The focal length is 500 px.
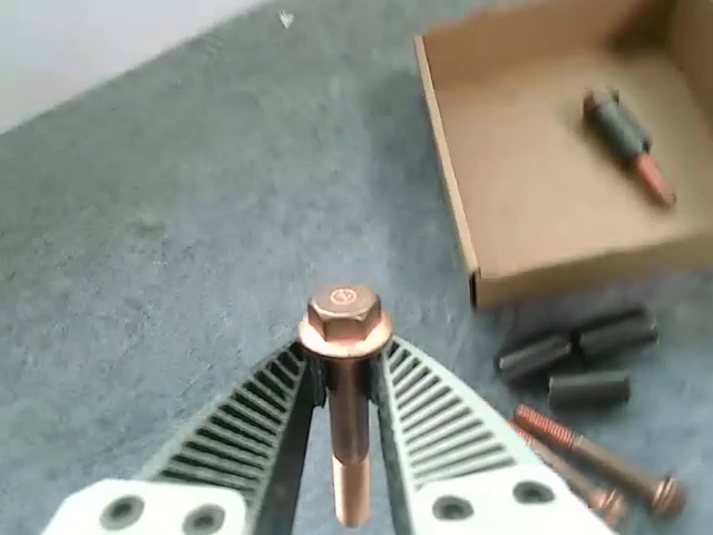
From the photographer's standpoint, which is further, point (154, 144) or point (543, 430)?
point (154, 144)

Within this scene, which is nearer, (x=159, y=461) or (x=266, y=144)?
(x=159, y=461)

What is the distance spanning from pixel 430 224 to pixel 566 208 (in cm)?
7.4

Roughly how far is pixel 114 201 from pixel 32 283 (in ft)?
0.255

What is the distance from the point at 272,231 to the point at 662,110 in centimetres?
23.9

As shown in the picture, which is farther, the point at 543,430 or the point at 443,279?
the point at 443,279

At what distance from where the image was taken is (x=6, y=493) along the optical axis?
288mm

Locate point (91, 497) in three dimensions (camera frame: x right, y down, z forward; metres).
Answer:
(-0.038, 0.033, 0.073)

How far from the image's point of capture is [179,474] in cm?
8.3

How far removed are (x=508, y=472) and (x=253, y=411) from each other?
0.048 meters

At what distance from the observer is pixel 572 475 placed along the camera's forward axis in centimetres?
22.4

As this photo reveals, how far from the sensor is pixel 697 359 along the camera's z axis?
23.6cm

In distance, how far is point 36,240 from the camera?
0.362m

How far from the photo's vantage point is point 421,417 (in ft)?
0.313

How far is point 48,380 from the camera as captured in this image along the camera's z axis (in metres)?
0.313

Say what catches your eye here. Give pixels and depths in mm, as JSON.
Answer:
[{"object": "bolt", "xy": [347, 323], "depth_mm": 111}]

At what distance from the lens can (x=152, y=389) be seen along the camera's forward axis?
0.964 feet

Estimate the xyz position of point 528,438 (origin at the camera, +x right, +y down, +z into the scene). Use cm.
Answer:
(8.0, 8.0, 23.5)
